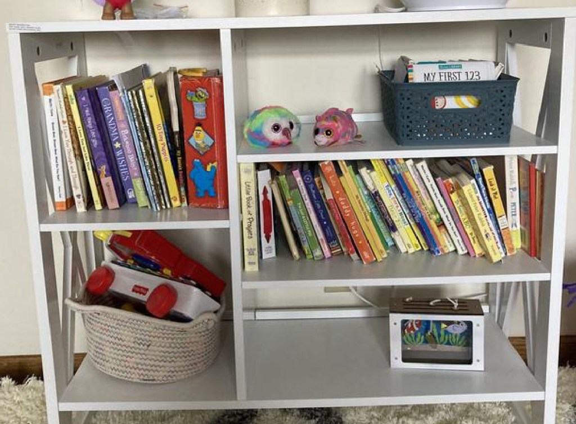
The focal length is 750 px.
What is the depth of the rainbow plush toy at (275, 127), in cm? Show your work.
Edge pixels: (243, 126), (300, 126)
Actual size ≈ 10.6 cm
Size in the image = 300 − 243 = 57 px
Depth = focal length × actual size / size in the image = 750 × 10.6 / 57 = 139.5 cm
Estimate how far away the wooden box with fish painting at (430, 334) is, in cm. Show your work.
Edge pixels: (389, 334), (484, 334)
Actual size ≈ 19.4 cm
Size in the image = 484 − 389 = 95 px
Depth = focal length × actual size / size in the image = 750 × 19.4 / 95 = 153.2 cm
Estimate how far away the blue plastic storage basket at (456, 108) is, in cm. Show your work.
Edge pixels: (381, 107), (513, 112)
Actual size ≈ 23.9 cm
Size in the image = √((513 − 381)² + (112 − 107)²) = 132 px
Depth = focal length × actual size / size in the image = 750 × 23.9 / 132 = 135.8 cm
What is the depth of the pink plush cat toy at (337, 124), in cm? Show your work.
Edge pixels: (312, 135), (361, 135)
Actual size ≈ 8.9 cm
Size in the image = 361 − 312 = 49 px
Depth = focal length × actual size / size in the image = 750 × 8.9 / 49 = 136.2 cm
